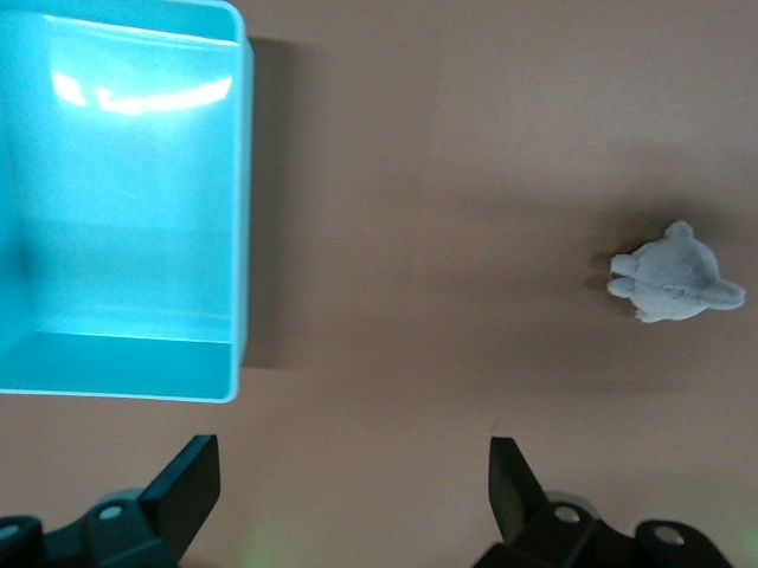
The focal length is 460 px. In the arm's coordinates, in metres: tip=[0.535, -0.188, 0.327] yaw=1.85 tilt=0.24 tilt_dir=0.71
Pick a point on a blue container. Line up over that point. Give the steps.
Blue container: at (127, 94)
Spot straight below the gripper: (340, 253)
Gap right in the picture: about -0.187 m
Gap up in the picture: about 0.159 m
Picture right, in the arm's axes = (cos(yaw), sin(yaw)) = (cos(1.85), sin(1.85)) = (-0.276, 0.961)
Picture up, in the arm's axes = (-sin(yaw), cos(yaw)) = (-0.961, -0.276)
Move = gap right * picture right + gap up * picture up = -0.187 * (-0.276, 0.961) + 0.159 * (-0.961, -0.276) = (-0.101, -0.224) m
New position = tip + move = (0.535, -0.188) + (-0.101, -0.224) = (0.434, -0.412) m
Length of the move = sqrt((-0.101)^2 + (-0.224)^2) = 0.246 m
Lined up before the move (within 0.02 m)? 0.246 >= 0.02, so no
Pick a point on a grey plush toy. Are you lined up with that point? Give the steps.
Grey plush toy: at (669, 278)
Spot straight below the gripper: (340, 253)
Gap right in the picture: about 0.337 m
Gap up in the picture: about -0.027 m
Picture right, in the arm's axes = (cos(yaw), sin(yaw)) = (cos(1.85), sin(1.85)) = (-0.276, 0.961)
Picture up, in the arm's axes = (-sin(yaw), cos(yaw)) = (-0.961, -0.276)
Move = gap right * picture right + gap up * picture up = 0.337 * (-0.276, 0.961) + (-0.027) * (-0.961, -0.276) = (-0.067, 0.331) m
New position = tip + move = (0.535, -0.188) + (-0.067, 0.331) = (0.468, 0.143) m
Length of the move = sqrt((-0.067)^2 + 0.331^2) = 0.338 m
Lined up (within 0.02 m)? 0.338 >= 0.02, so no
